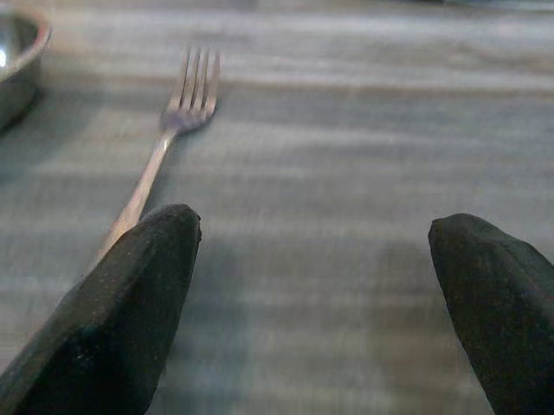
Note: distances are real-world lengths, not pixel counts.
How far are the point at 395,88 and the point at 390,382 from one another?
6.08 inches

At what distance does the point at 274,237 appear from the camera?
116mm

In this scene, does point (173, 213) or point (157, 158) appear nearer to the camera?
point (173, 213)

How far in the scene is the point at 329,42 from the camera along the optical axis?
0.234 metres

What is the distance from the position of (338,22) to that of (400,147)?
0.156 m

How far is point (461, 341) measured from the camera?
0.276 ft

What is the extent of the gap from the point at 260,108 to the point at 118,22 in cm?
15.6

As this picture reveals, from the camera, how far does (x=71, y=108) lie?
16.8 cm

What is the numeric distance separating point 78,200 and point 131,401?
0.086 meters

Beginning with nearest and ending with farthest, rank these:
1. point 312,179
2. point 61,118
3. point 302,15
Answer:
point 312,179
point 61,118
point 302,15

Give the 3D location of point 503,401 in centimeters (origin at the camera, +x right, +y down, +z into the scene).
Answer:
(4.3, 3.9, 6.8)

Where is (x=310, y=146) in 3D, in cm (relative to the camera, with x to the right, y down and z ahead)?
(1.4, -2.4, 15.2)

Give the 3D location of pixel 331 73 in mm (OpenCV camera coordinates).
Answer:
(31, -74, 202)

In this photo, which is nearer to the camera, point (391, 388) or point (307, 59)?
point (391, 388)

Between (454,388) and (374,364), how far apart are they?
0.019 meters

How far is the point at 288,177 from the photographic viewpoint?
0.137 meters

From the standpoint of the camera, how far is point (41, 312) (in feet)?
0.313

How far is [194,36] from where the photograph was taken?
236mm

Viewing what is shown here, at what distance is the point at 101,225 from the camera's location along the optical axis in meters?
0.118

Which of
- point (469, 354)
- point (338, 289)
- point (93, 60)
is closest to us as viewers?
point (469, 354)

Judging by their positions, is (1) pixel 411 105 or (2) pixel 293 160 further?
(1) pixel 411 105

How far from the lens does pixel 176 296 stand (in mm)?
83

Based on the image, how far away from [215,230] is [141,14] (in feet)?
0.744
